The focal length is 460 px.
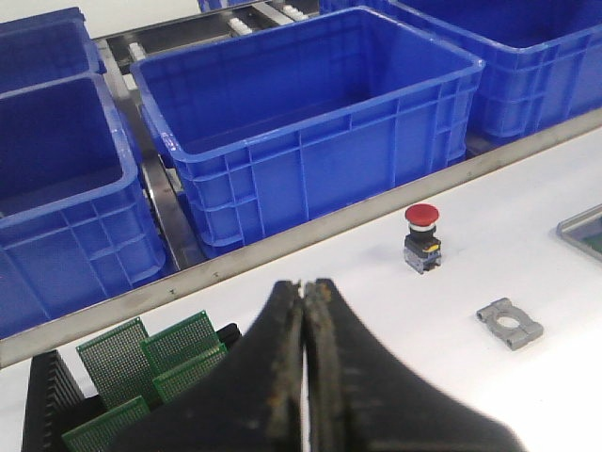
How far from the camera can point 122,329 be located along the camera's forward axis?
1.385 feet

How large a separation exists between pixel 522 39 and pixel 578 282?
2.361 feet

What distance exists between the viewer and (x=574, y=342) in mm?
446

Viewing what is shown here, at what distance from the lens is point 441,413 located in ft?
0.20

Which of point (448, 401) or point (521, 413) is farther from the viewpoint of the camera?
point (521, 413)

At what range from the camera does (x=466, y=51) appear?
648 mm

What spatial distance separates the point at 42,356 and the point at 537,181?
660mm

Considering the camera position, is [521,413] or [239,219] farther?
[239,219]

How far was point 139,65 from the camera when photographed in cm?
71.2

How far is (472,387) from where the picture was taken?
423 millimetres

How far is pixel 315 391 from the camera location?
0.325 feet

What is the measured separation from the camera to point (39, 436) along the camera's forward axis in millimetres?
336

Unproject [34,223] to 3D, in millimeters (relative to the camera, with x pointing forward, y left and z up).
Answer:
(459, 264, -18)

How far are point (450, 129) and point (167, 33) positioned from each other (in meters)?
0.98

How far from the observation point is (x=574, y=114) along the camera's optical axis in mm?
769

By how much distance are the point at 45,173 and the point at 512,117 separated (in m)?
0.73

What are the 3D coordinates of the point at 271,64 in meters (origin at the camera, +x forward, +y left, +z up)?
(0.808, 0.053, 0.246)

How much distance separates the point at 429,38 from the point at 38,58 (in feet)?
2.45

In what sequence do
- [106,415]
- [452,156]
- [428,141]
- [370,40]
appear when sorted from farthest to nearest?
1. [370,40]
2. [452,156]
3. [428,141]
4. [106,415]

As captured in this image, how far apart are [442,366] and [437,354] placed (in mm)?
14

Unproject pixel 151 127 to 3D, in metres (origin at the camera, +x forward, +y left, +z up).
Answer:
(0.597, 0.193, 0.100)

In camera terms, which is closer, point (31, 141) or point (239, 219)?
point (239, 219)

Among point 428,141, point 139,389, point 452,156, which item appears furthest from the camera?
point 452,156
